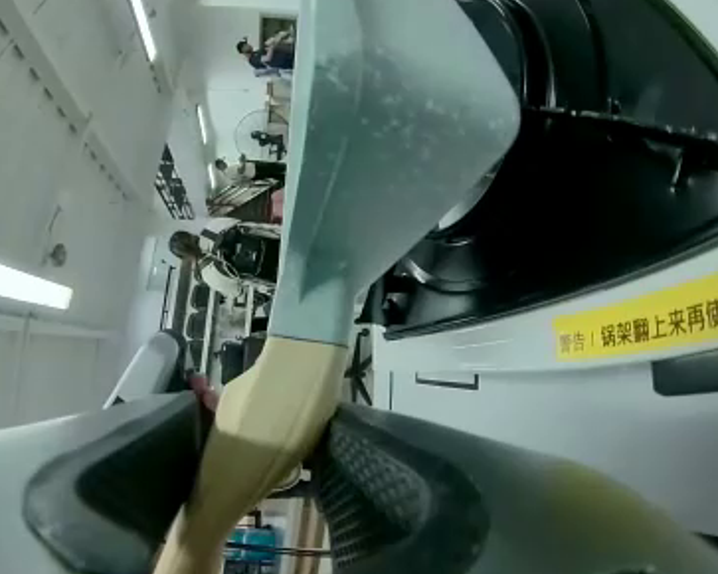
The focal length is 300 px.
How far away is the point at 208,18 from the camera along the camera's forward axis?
3.356 m

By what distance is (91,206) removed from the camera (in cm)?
234.2

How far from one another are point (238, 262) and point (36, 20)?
8.623ft

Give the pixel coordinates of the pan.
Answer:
[368,56]

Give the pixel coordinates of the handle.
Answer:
(252,432)

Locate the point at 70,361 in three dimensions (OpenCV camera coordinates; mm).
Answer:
(-2956, 909, 2159)

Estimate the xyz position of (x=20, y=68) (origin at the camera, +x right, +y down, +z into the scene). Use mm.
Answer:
(-2328, -1631, 882)

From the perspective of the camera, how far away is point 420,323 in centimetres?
18.9

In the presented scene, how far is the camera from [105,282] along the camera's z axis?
2883 millimetres

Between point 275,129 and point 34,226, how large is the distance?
13.769ft

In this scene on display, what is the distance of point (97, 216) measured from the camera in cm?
250.0

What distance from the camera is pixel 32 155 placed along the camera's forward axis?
4.222 feet

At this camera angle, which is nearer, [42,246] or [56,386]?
[42,246]

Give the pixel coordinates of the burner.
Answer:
(596,137)

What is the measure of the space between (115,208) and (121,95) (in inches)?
59.31

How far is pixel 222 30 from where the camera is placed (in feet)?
11.798

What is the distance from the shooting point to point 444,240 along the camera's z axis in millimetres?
175

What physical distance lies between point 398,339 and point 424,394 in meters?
0.147

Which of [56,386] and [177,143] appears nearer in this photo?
[56,386]
